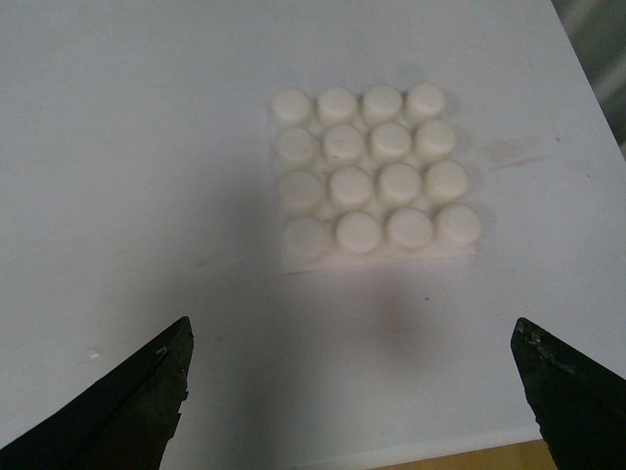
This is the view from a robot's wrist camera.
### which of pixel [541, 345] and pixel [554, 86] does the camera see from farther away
Pixel [554, 86]

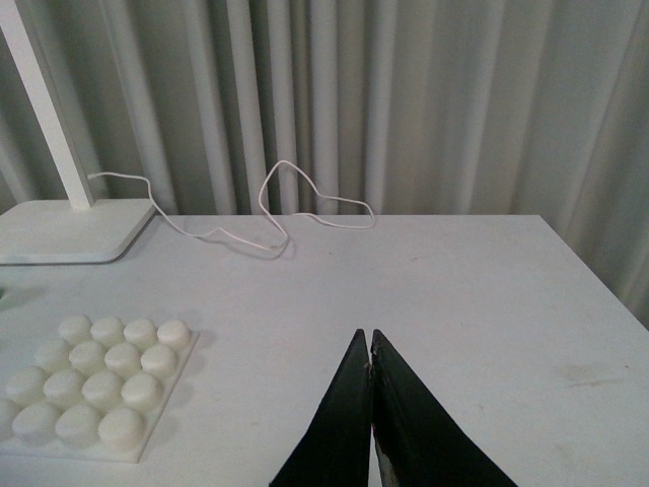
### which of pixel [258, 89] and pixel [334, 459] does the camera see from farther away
Pixel [258, 89]

